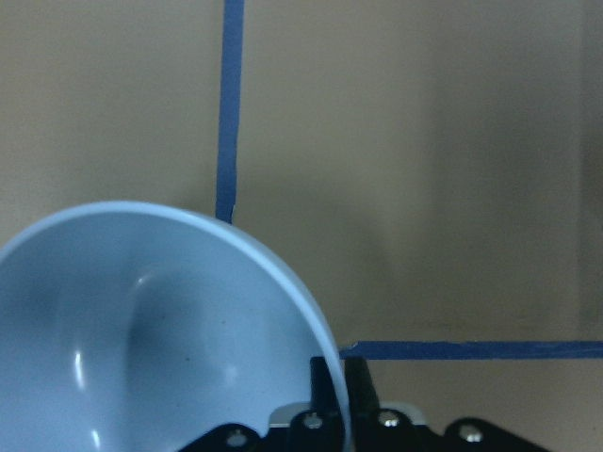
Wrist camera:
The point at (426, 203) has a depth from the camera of 23.1 centimetres.
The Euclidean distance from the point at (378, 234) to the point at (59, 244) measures 14.5 centimetres.
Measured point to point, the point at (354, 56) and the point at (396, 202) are 7.8 centimetres apart.
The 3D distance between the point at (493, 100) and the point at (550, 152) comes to 4.3 centimetres.
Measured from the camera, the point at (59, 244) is 15.3 centimetres away.
